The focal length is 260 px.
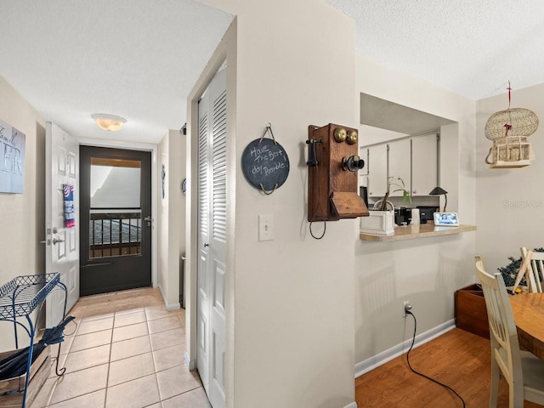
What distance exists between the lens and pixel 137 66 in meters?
1.74

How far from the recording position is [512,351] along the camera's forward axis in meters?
1.22

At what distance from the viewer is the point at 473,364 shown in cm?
211

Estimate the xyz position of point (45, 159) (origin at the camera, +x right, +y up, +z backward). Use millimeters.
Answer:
(-2261, 445, -2604)

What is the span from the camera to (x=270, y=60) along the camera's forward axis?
4.31ft

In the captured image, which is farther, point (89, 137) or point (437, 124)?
point (89, 137)

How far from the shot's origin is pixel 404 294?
2.29m

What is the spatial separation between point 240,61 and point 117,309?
10.6 ft

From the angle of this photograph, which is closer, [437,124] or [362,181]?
[437,124]

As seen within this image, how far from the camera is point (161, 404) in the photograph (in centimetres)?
172

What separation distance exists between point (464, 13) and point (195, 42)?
5.26ft

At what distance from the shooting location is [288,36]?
4.47ft

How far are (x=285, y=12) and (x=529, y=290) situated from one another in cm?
250

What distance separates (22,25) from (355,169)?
1.84 meters

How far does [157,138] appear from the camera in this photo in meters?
3.58

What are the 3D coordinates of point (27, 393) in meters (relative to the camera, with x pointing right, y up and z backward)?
(-1.31, -1.01, -1.39)

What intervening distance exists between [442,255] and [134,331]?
10.5 feet

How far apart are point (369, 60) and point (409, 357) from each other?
244 cm

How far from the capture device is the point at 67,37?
4.70ft

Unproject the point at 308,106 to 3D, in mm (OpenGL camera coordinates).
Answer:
(204, 536, -1437)

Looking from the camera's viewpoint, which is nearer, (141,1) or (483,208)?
(141,1)

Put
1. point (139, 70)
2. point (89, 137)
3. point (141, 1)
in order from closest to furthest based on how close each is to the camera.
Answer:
1. point (141, 1)
2. point (139, 70)
3. point (89, 137)

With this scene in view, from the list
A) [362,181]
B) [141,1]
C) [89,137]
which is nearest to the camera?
[141,1]
